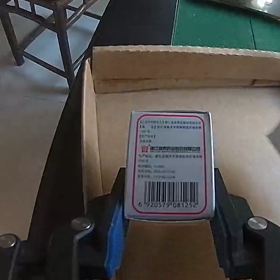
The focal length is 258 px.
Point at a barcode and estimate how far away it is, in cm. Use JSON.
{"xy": [171, 192], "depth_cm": 9.3}
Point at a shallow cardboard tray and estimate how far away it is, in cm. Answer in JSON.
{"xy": [213, 72], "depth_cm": 17.7}
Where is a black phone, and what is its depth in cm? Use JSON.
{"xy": [255, 1], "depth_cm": 28.3}
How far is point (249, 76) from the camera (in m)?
0.189
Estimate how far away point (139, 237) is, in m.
0.126
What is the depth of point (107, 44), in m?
0.212
